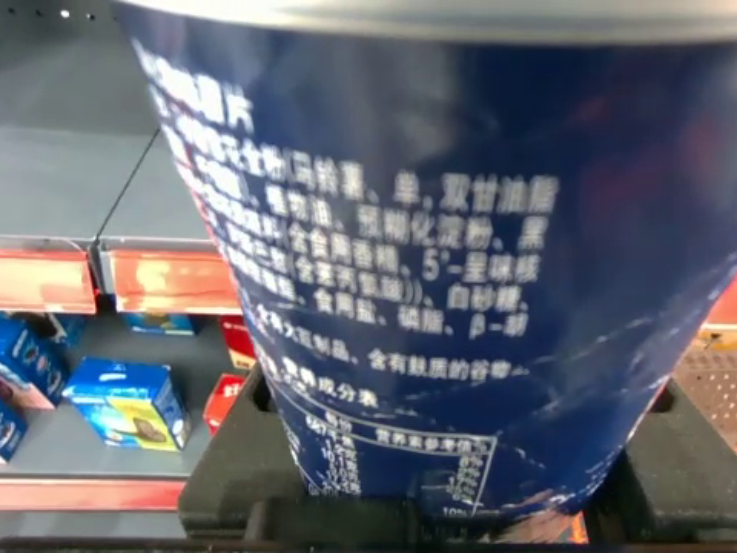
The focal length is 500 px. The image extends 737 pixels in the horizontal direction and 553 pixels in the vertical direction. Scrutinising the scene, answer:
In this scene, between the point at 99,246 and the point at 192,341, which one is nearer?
the point at 99,246

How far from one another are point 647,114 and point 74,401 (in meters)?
0.626

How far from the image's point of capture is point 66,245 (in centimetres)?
31.9

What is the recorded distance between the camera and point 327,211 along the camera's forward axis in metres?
0.042

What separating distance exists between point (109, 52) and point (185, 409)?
40.3 cm

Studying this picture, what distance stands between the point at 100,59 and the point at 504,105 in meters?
0.525

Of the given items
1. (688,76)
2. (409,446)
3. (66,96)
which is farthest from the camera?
(66,96)

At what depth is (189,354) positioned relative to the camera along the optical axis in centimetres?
68.8

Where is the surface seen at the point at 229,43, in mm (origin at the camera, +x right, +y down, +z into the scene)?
(-9, -16, 36)

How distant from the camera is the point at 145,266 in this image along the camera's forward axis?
1.037ft

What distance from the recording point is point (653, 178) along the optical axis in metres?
0.036

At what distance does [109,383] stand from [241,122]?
0.578 metres

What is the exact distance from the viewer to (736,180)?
1.45 inches

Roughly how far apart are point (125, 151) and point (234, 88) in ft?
1.261

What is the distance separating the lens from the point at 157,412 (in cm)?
55.4

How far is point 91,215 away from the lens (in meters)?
0.332

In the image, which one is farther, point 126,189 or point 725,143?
point 126,189

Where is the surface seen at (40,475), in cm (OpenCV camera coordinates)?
(-36.4, 22.3, 59.8)

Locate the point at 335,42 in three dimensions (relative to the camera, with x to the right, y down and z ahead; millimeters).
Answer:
(-2, -15, 33)

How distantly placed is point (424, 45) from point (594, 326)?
0.030 meters

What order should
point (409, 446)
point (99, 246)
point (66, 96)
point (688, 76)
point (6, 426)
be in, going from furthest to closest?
point (6, 426)
point (66, 96)
point (99, 246)
point (409, 446)
point (688, 76)

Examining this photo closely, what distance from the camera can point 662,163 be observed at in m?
0.035
